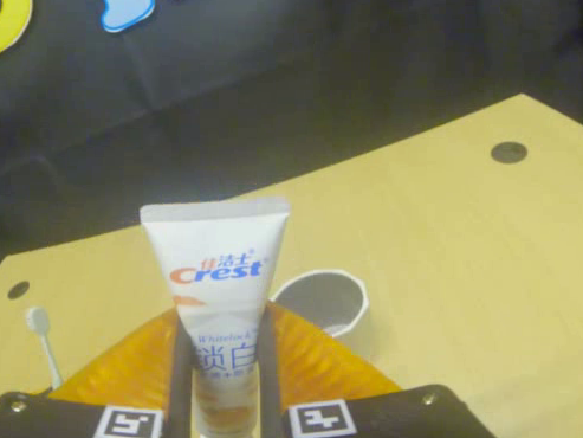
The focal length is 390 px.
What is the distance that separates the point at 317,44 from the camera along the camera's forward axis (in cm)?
57.4

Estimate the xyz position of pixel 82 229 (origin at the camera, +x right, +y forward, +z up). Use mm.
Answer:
(-471, 784, -43)

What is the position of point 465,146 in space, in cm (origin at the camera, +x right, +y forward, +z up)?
(27.1, 53.7, 11.1)

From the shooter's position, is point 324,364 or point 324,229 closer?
point 324,364

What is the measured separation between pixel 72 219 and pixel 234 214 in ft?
2.645

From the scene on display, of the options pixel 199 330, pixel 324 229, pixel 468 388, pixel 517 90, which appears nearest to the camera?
pixel 199 330

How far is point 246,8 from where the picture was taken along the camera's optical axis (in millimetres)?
532

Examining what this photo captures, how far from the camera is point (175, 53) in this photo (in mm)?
579

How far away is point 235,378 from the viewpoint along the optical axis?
5.44 inches

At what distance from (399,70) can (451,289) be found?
44.4 cm

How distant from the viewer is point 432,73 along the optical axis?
612 millimetres

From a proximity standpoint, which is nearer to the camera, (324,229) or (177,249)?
(177,249)

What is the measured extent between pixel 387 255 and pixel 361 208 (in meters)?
0.105

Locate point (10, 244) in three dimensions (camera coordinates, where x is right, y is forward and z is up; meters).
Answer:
(-0.650, 0.727, -0.103)

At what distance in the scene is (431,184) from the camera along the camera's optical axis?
500 millimetres

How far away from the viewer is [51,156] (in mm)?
681

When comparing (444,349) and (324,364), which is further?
(444,349)

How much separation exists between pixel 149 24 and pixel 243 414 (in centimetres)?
65.9

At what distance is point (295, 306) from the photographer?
321 millimetres

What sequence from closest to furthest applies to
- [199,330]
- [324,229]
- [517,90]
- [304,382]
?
1. [304,382]
2. [199,330]
3. [324,229]
4. [517,90]

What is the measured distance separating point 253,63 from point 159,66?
0.562 feet

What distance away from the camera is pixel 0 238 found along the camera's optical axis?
2.332ft

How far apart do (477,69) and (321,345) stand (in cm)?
68.9
